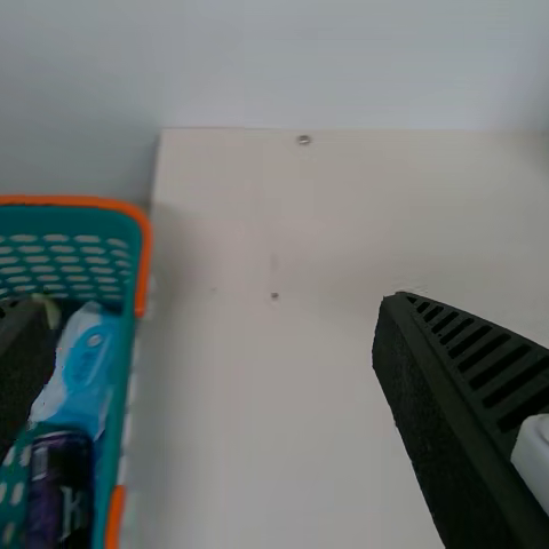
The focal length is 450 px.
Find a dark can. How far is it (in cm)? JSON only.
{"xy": [60, 486], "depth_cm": 42.1}
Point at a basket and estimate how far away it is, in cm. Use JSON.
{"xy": [145, 257], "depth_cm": 37.6}
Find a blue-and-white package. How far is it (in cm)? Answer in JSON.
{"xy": [85, 366], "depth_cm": 48.5}
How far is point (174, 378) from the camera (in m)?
0.39
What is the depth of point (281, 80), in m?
0.48
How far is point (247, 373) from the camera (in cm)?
39.2
